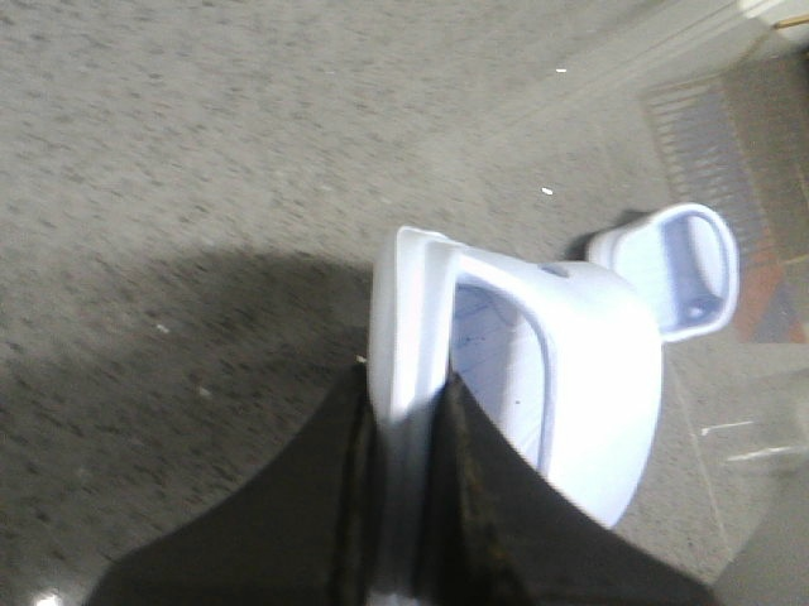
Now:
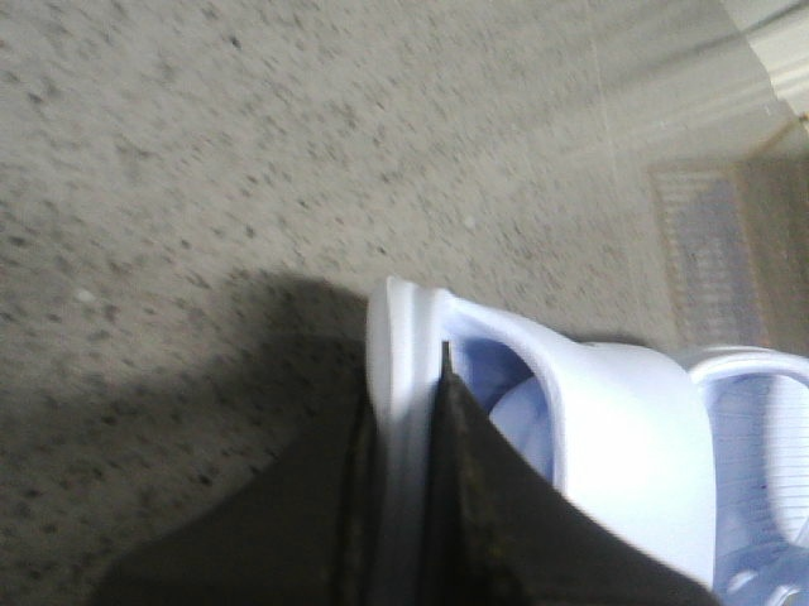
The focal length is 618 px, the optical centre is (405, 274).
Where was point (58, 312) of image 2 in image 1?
hidden
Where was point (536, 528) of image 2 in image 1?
on the gripper
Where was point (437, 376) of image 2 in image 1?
[541, 372]
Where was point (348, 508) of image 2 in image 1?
on the gripper
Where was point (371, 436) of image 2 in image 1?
on the gripper
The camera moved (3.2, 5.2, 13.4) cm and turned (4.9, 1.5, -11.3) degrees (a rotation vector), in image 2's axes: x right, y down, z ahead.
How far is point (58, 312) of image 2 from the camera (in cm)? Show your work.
Match in image 1: hidden, so can't triangulate
Depth: about 12.3 cm
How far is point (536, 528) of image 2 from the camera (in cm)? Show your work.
Match in image 1: it moves with the camera, so can't triangulate
Depth: about 7.0 cm
